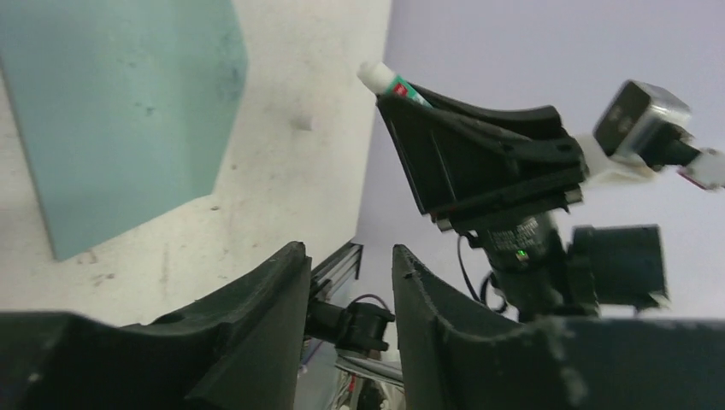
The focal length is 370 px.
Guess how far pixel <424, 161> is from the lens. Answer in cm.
23.6 centimeters.
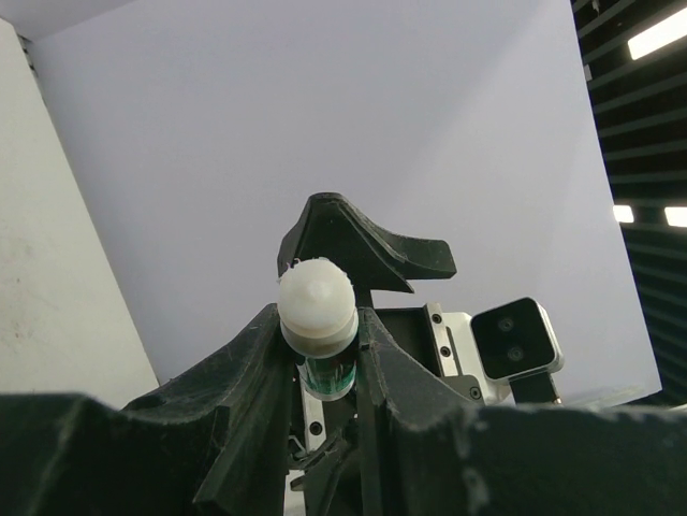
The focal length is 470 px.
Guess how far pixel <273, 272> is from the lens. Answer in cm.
86.5 centimeters.
